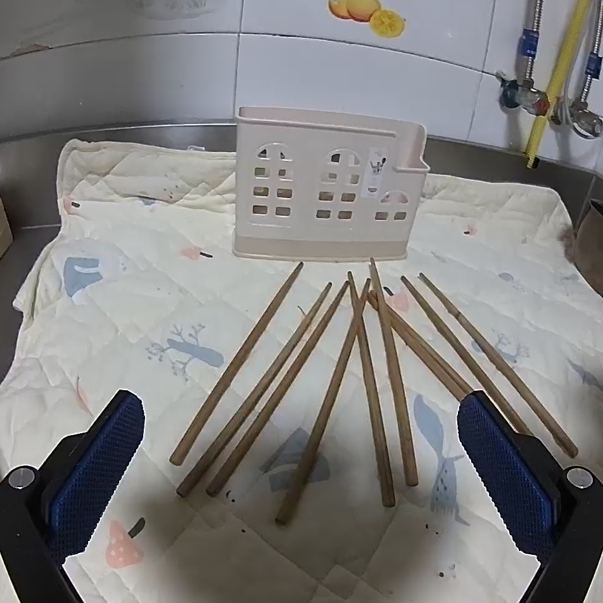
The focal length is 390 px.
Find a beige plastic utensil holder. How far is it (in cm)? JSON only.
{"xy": [329, 186], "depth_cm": 35.7}
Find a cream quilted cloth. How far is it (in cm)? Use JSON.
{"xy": [233, 572], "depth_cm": 15.8}
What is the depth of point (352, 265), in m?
0.402
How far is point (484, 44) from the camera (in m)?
0.418
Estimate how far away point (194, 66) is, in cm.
38.8
